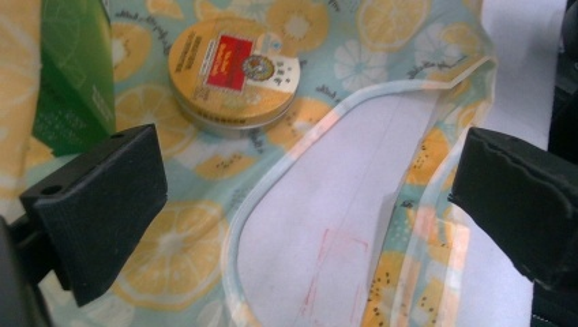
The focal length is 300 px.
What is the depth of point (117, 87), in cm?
16.2
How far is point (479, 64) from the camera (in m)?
0.192
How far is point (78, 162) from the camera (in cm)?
6.7
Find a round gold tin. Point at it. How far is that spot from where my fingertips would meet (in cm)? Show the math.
Where the fingertips would meet: at (302, 150), depth ≈ 10.8 cm
Round gold tin: at (233, 81), depth ≈ 15.6 cm
Forward = object depth − fingertip depth = 15.6 − 10.8 = 4.8 cm
Right of the fingertips ≈ -3.4 cm
Down from the fingertips ≈ -3.9 cm
Distance = √(forward² + right² + down²) = √(4.8² + (-3.4)² + (-3.9)²) = 7.1 cm
